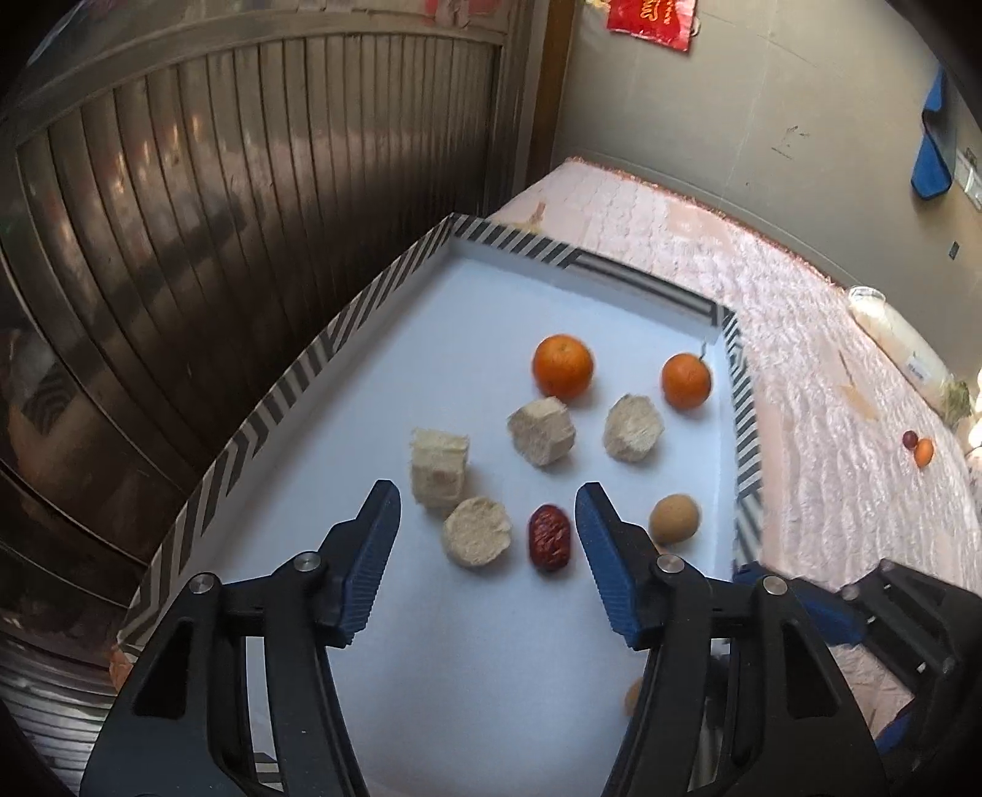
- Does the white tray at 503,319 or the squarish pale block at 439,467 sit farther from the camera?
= white tray
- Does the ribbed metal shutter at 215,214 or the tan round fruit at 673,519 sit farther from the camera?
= ribbed metal shutter
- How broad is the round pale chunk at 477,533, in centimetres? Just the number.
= 2.8
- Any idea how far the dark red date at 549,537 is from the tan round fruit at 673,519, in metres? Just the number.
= 0.057
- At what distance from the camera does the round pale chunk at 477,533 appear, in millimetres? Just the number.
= 140
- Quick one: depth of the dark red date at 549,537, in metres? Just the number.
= 0.142
